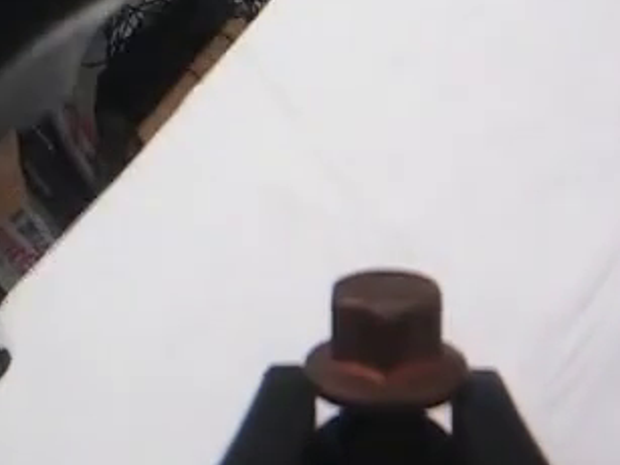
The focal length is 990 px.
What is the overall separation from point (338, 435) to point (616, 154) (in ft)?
1.133

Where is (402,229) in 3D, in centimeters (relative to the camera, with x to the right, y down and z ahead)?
(4.4, -0.1, 47.0)

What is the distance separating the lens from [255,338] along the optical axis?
481 mm

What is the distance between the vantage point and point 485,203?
44.8 centimetres

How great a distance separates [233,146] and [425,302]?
0.485 meters

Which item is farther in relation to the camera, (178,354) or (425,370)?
(178,354)

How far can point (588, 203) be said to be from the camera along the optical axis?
1.361 ft

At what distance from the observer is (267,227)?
52.3cm

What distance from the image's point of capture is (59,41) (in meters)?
0.134

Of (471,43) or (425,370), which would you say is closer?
(425,370)

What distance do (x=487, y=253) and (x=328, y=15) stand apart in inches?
9.28

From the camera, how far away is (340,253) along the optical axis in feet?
1.588

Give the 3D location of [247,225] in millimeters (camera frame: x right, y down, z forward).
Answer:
(-33, -4, 532)

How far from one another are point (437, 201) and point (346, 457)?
0.370 m

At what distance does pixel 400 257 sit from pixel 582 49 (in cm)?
13.4

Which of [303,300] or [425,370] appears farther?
[303,300]

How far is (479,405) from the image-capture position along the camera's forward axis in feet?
0.354

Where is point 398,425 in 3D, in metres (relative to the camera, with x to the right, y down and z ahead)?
(0.009, 0.020, 0.106)

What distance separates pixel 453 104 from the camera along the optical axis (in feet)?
1.637

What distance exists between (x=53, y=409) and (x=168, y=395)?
0.252 feet

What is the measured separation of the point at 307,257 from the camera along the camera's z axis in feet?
1.621
